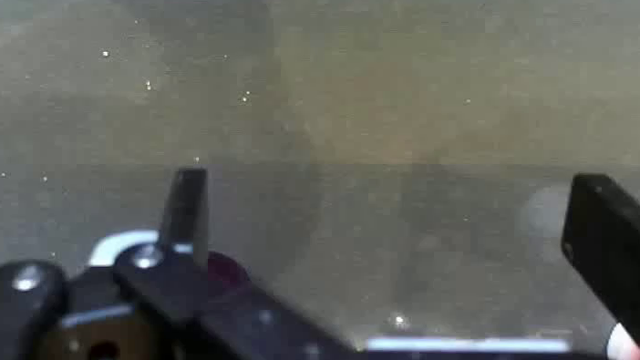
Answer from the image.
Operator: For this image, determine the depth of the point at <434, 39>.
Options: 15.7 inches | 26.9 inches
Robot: 15.7 inches
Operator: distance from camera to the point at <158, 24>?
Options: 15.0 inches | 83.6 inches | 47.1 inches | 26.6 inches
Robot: 15.0 inches
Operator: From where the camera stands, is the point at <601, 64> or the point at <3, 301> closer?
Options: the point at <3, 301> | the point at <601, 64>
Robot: the point at <3, 301>
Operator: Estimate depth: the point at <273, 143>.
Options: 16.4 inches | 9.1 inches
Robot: 16.4 inches
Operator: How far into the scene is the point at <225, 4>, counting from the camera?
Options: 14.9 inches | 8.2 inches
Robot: 14.9 inches
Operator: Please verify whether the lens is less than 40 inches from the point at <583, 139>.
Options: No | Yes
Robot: Yes
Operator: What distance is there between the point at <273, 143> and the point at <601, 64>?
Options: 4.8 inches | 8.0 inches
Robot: 8.0 inches
